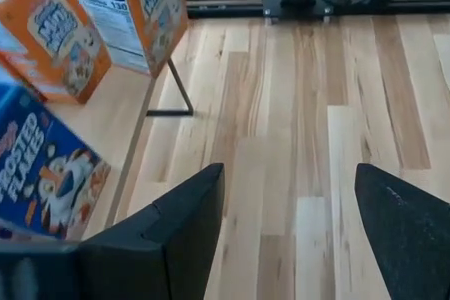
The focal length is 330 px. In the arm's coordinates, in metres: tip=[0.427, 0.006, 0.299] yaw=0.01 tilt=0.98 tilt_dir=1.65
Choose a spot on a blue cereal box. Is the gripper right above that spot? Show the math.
Blue cereal box: at (26, 173)
Where the gripper would land: below the image
Gap right in the image ≈ -0.173 m
Gap up in the image ≈ 0.046 m
Image right, in the arm's axes = (cos(yaw), sin(yaw)) = (cos(0.01), sin(0.01)) = (1.000, 0.010)
Image up, in the arm's axes = (-sin(yaw), cos(yaw)) = (-0.010, 1.000)
Move = gap right × image right + gap up × image up = -0.173 × (1.000, 0.010) + 0.046 × (-0.010, 1.000) = (-0.173, 0.044) m
New position = tip + move = (0.427, 0.006) + (-0.173, 0.044) = (0.254, 0.050) m
Distance to move = √((-0.173)² + 0.044²) = 0.179 m
Lined up (within 0.02 m)? 0.179 ≥ 0.02, so no
